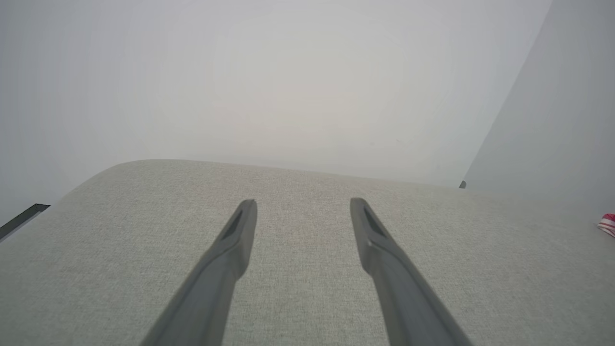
Does the camera see point x=361, y=24 from a shorter distance than point x=435, y=240? Answer yes or no.
Answer:
No
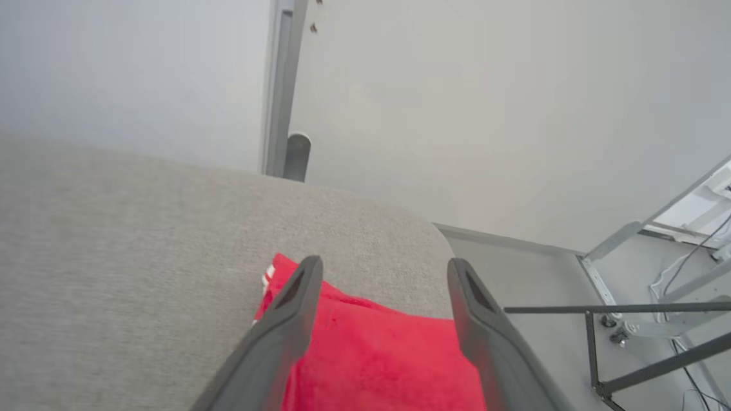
Does the camera see the garment @ x=381, y=379 from a shorter distance than point x=332, y=55? Answer yes or no.
Answer:
Yes
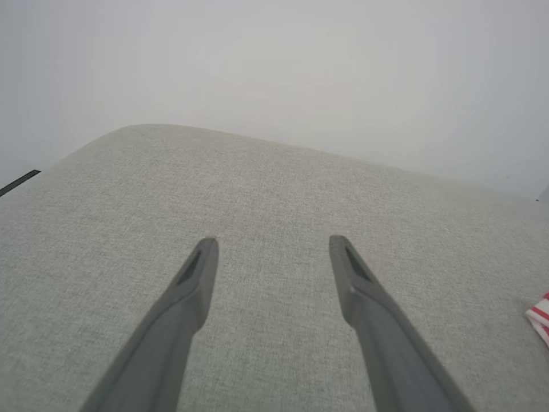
Does the camera see point x=469, y=22 from a shorter distance than point x=522, y=355? Answer yes or no.
Answer:
No
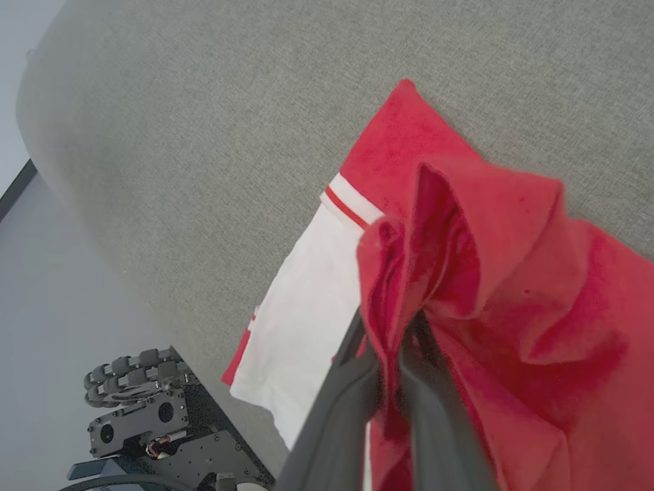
Does the camera see point x=643, y=435 from a shorter distance than point x=227, y=149? Answer yes or no.
Answer:
Yes
